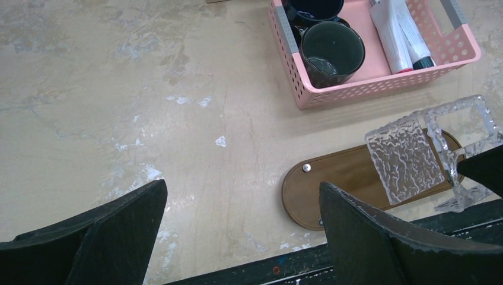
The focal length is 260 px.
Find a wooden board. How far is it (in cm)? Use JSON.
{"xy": [344, 168], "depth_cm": 37.9}
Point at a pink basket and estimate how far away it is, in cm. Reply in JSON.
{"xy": [455, 48], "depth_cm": 41.5}
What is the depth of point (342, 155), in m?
0.383
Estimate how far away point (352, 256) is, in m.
0.097
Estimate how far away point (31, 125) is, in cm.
36.9
